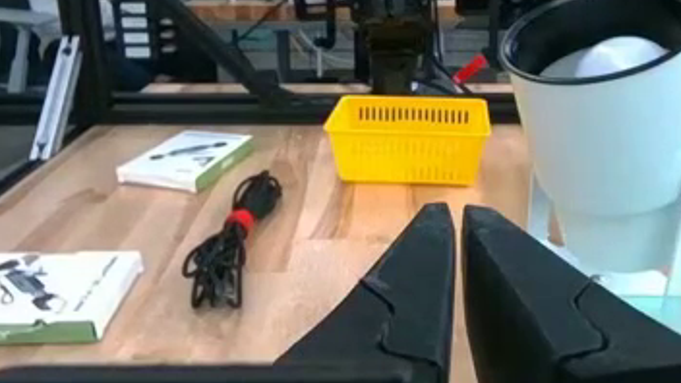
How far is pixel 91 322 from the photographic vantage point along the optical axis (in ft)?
1.29

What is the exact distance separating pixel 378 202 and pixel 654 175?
0.28 m

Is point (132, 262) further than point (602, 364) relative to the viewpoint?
Yes

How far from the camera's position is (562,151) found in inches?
12.98

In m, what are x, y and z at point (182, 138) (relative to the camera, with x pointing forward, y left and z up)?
(0.678, 0.162, 0.057)

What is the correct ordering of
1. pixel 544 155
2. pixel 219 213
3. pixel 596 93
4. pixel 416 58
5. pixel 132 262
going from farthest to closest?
pixel 416 58
pixel 219 213
pixel 132 262
pixel 544 155
pixel 596 93

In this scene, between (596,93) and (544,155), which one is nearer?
(596,93)

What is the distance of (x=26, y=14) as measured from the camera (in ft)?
7.10

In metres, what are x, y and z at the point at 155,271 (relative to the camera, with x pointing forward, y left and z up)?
(0.466, 0.128, -0.055)

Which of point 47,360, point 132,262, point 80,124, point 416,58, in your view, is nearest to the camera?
point 47,360

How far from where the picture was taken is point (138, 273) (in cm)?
46.0

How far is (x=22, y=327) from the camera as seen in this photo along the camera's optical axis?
394 mm

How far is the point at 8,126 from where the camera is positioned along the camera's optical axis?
0.78m

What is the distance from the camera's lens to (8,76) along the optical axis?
90.65 inches

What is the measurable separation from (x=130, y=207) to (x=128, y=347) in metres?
0.20

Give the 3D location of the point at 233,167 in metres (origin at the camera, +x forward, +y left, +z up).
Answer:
(0.640, 0.104, 0.025)

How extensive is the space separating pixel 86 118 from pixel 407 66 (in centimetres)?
37.8

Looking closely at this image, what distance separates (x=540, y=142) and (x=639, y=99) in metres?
0.06

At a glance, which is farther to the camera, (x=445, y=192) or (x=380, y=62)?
(x=380, y=62)

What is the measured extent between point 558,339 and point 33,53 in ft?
8.17

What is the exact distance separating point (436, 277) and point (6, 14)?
245.0cm

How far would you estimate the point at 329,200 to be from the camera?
0.57m

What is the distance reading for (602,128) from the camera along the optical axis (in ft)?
0.99
